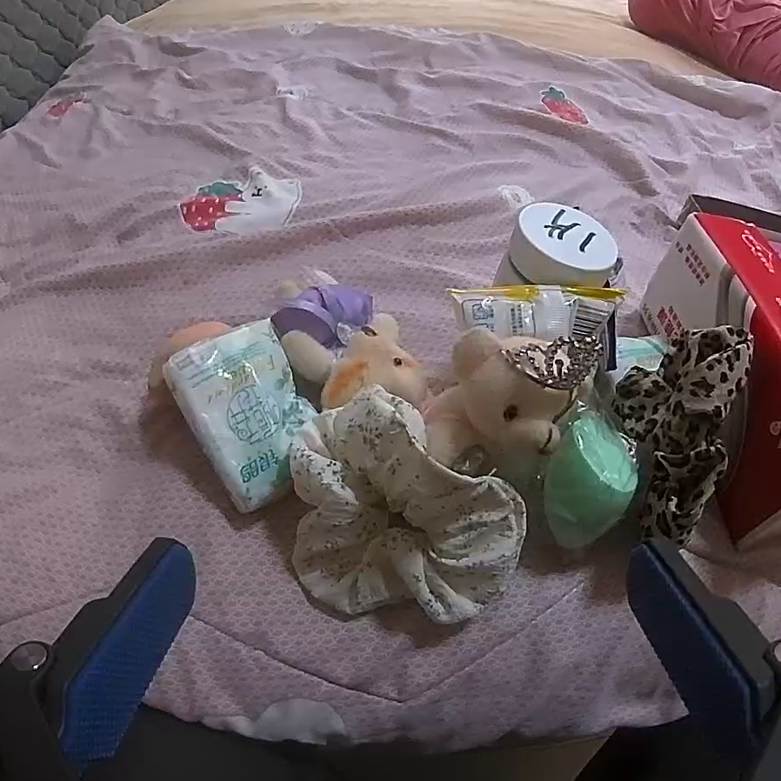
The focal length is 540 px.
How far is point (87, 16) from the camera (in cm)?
59.0
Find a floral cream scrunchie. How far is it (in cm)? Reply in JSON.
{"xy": [399, 524], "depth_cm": 20.9}
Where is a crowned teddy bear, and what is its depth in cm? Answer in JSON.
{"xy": [508, 404], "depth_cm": 18.5}
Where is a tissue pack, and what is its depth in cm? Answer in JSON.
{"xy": [239, 421], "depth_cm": 22.1}
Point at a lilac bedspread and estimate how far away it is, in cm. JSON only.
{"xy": [333, 143], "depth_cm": 44.3}
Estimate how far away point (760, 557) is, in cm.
24.0
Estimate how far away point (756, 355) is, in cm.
23.7
